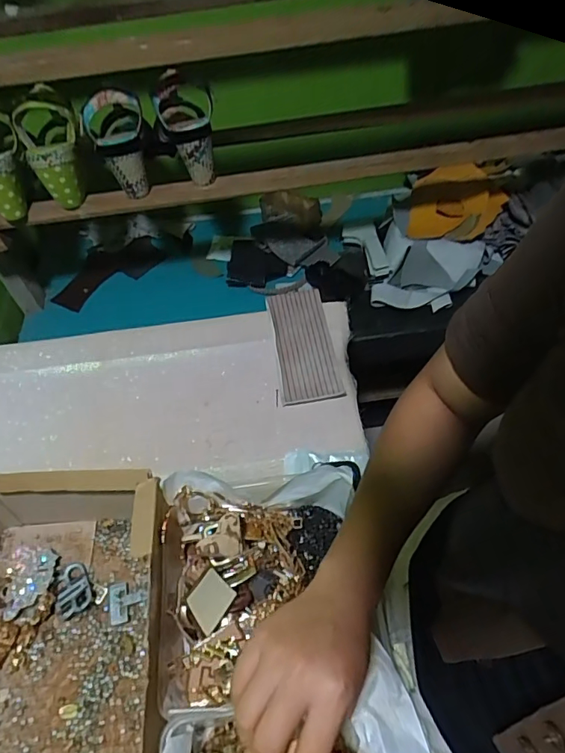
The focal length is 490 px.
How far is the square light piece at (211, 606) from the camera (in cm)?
44.9
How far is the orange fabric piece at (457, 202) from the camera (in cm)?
91.6
